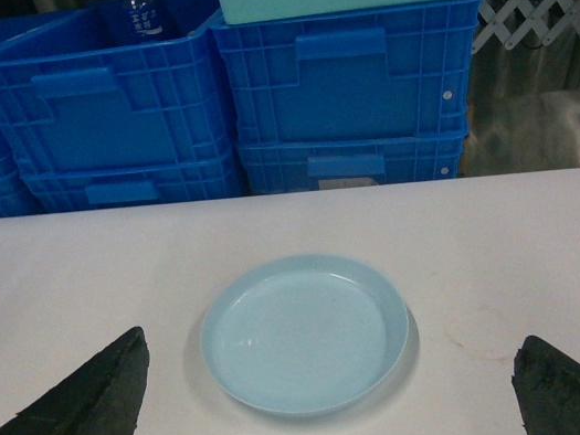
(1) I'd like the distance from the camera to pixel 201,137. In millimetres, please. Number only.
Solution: 586
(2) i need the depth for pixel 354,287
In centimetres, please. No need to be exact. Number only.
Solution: 44
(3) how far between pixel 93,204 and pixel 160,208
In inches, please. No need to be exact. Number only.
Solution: 5
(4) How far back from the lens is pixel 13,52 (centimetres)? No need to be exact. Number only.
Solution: 64
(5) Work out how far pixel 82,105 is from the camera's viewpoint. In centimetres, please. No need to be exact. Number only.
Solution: 57
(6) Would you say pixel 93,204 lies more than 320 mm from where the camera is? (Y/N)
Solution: Y
